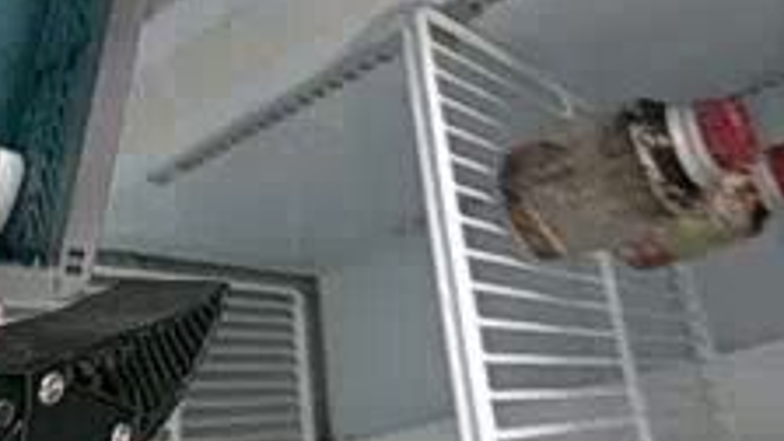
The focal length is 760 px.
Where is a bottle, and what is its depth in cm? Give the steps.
Pixel: (652, 187)
Opposite edges: (518, 230), (759, 146)
Apparent size = sqrt((759 - 518)^2 + (230 - 146)^2) = 255 px
True size: about 12.6 cm
Distance from the camera = focal length * true size / apparent size = 760 * 12.6 / 255 = 37.6 cm
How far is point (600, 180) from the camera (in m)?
0.372
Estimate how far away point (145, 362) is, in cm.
14.7
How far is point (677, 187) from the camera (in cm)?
36.5
